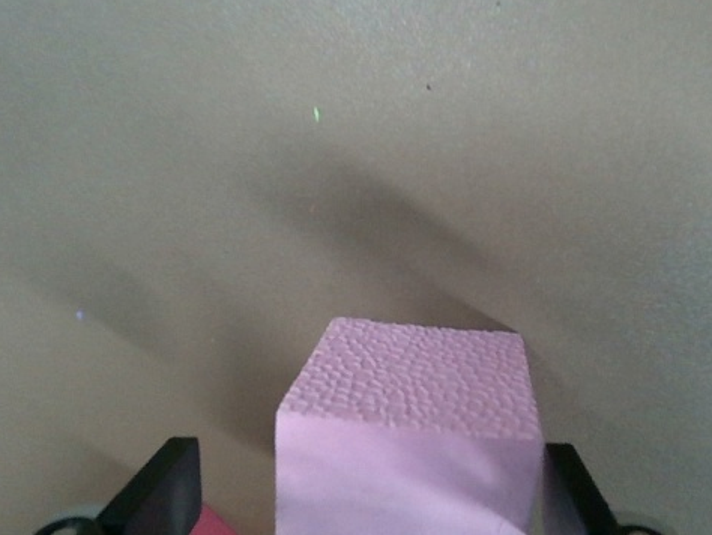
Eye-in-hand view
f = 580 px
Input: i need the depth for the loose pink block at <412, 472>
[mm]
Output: 131 mm
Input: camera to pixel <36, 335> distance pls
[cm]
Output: 21.2 cm
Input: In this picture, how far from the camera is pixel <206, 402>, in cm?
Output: 20.7 cm
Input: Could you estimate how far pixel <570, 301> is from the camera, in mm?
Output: 174 mm
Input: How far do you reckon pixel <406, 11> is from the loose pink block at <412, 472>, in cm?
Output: 12.2 cm
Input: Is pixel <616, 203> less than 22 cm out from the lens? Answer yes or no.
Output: Yes
